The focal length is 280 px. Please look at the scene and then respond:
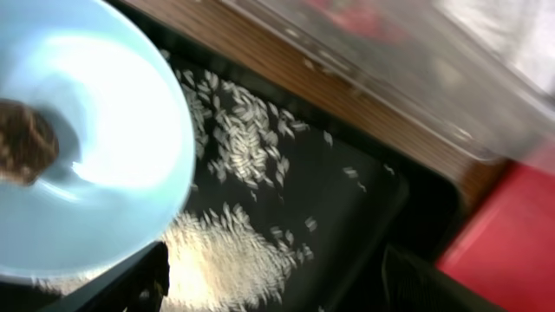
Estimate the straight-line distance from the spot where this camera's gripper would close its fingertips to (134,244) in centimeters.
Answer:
8.5

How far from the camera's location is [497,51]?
0.505 feet

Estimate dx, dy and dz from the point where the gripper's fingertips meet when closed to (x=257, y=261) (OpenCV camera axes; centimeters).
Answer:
(-1.3, 3.9, 10.0)

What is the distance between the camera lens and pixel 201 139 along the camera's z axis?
0.547 ft

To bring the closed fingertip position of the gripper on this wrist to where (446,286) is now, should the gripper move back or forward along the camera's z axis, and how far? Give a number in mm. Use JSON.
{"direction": "back", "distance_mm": 32}

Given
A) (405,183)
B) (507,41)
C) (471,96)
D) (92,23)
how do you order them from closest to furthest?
1. (92,23)
2. (507,41)
3. (471,96)
4. (405,183)

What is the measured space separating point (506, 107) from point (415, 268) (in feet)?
0.498

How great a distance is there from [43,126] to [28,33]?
44 millimetres

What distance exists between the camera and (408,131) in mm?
190

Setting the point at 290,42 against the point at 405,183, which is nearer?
the point at 290,42

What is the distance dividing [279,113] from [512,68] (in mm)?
134

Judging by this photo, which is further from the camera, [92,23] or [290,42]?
[290,42]

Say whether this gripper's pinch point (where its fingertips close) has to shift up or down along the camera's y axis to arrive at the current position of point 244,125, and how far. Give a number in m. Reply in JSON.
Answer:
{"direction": "up", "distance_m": 0.053}

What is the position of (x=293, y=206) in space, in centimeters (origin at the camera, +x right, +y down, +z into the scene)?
(1.0, 3.3, 18.8)

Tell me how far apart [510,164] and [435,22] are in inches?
5.07

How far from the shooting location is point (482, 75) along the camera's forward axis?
163 millimetres

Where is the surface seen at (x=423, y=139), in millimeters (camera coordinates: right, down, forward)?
(101, -12, 194)

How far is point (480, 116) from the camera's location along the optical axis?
0.587 ft

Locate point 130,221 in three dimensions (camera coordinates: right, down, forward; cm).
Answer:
(-8.0, 3.5, 15.1)

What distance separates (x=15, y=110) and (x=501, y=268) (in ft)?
1.148

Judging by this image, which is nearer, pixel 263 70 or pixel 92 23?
pixel 92 23

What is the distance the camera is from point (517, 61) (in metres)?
0.155

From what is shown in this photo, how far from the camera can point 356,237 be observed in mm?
204

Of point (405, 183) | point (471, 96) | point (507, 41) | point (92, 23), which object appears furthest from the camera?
point (405, 183)

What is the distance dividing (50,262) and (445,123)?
23.9cm

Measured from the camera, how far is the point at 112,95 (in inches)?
5.83

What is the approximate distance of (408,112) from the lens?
0.183 meters
